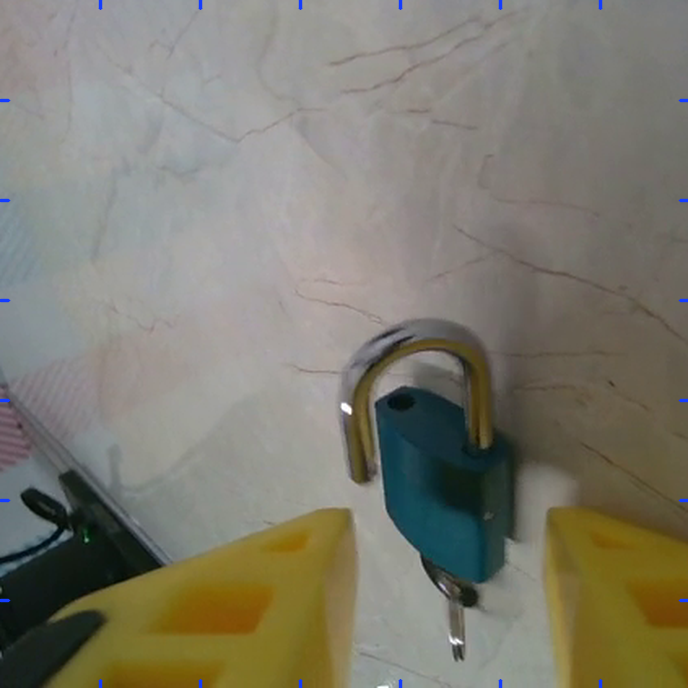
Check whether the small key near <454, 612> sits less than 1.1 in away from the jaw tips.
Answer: No
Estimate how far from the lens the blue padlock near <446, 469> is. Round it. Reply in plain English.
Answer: Maybe 4 in.
